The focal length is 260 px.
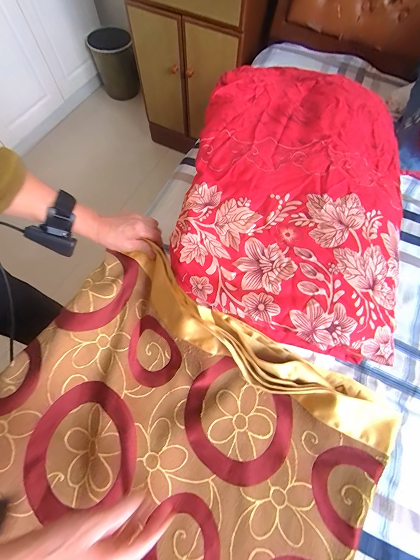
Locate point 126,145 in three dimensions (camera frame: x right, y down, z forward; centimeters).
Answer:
(-50.1, -80.6, 156.3)

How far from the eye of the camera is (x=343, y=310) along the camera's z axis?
1.064 ft

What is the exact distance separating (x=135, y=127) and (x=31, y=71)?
51.0cm

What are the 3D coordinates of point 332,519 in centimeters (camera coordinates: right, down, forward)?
(16.8, 33.0, 36.0)

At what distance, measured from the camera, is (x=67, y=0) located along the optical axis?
1.17 meters

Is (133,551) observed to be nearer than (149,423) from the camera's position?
Yes

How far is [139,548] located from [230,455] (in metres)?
0.16

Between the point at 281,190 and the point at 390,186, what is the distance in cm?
20.2

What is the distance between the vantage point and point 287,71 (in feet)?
1.75

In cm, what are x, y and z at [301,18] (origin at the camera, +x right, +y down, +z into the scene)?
(29.8, -85.3, 85.2)

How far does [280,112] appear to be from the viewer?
452 millimetres

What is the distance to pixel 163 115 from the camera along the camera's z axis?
1.16 m

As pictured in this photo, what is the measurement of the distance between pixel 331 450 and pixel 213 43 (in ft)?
3.98

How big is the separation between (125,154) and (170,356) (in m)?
1.51

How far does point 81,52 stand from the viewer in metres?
1.32

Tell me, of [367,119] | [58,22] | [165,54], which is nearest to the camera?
[367,119]

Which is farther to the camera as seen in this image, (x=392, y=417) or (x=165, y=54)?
(x=165, y=54)

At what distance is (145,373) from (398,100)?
94.5 centimetres

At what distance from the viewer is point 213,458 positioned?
0.39 m

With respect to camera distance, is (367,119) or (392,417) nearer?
(392,417)

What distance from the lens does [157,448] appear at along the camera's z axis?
392 millimetres

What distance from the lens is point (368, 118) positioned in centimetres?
45.0

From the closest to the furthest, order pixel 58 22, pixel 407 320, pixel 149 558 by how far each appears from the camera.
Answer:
pixel 149 558, pixel 407 320, pixel 58 22
